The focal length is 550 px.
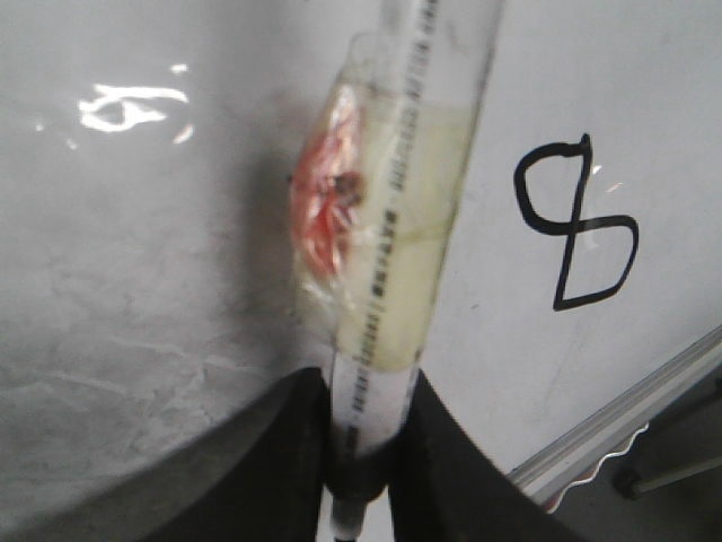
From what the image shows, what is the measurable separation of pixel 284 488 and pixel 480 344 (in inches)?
3.68

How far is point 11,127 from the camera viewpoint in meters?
0.077

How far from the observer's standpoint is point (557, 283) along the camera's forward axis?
0.546 feet

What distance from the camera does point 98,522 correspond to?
104 millimetres

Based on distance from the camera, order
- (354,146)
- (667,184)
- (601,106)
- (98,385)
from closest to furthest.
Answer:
1. (354,146)
2. (98,385)
3. (601,106)
4. (667,184)

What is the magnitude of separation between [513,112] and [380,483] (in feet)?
0.289

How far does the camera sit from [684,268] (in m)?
0.213

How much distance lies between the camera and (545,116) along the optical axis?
140mm

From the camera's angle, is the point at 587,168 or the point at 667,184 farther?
the point at 667,184

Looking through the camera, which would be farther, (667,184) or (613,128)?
(667,184)

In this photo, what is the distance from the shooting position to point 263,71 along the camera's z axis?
9.5cm

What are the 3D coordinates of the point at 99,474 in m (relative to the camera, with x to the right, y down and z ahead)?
(-0.047, 0.041, 0.101)

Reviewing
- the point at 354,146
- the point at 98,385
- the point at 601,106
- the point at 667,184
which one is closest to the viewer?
the point at 354,146

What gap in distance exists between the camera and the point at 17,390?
0.291 ft

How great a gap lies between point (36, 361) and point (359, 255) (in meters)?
0.055

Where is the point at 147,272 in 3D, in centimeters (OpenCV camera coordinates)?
(-3.6, 0.4, 9.4)

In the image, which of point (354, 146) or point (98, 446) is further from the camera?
point (98, 446)

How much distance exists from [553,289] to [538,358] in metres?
0.023

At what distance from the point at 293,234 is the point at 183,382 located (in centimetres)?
3.9

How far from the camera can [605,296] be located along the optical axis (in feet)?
0.606

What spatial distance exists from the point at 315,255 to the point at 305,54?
38mm

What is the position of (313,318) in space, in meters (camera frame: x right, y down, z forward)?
(-0.008, 0.012, 0.096)

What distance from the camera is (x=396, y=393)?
0.089 m
